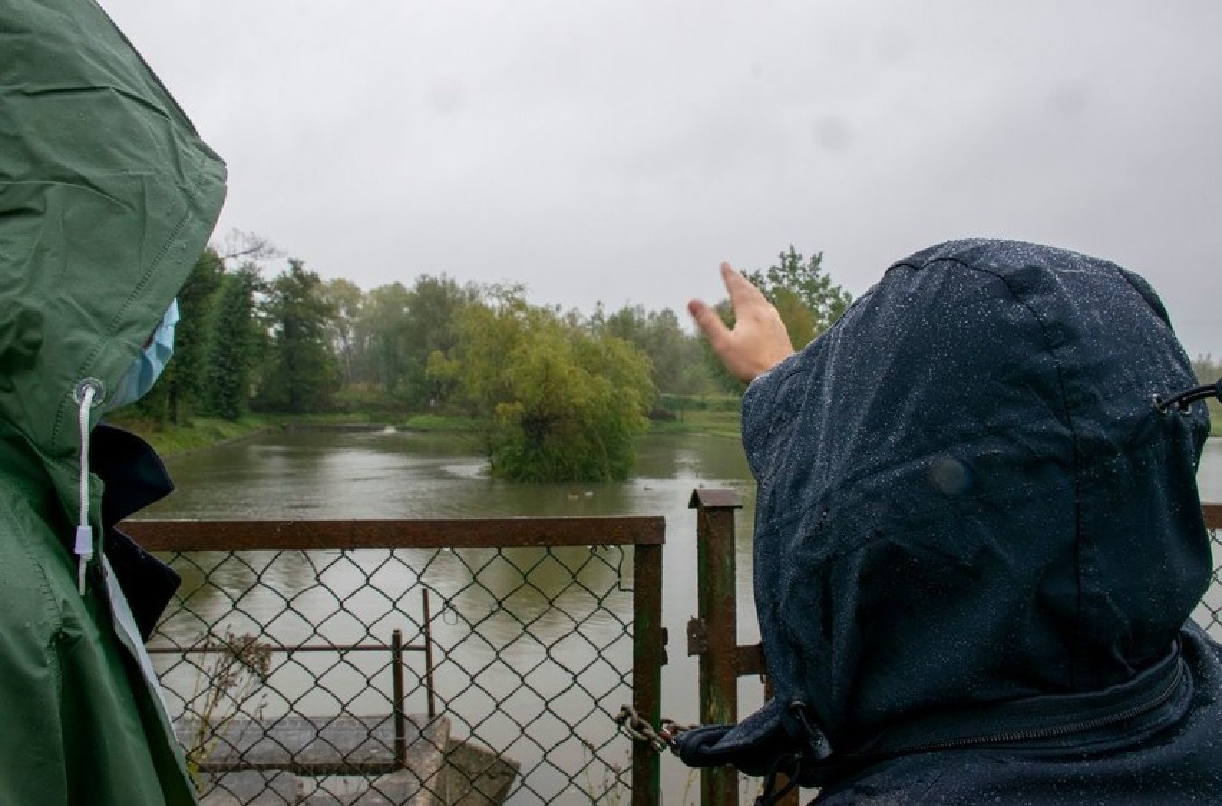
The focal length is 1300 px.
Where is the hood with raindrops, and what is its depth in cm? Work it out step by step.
Position in the image: (976, 489)
Opposite edges: (808, 704), (1139, 278)
Size in the image = √((1139 - 808)² + (704 - 278)²) = 539 px
True size ≈ 34.9 cm
Distance = focal length · true size / size in the image = 1300 · 34.9 / 539 = 84.2 cm
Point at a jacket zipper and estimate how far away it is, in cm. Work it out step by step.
Position in the image: (1047, 730)
Opposite edges: (869, 753), (1173, 693)
Size in the image = √((1173 - 869)² + (753 - 693)²) = 310 px
True size ≈ 20.1 cm
Distance = focal length · true size / size in the image = 1300 · 20.1 / 310 = 84.3 cm
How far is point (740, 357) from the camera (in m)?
0.994
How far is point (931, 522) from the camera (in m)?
0.844
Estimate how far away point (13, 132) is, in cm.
92.5
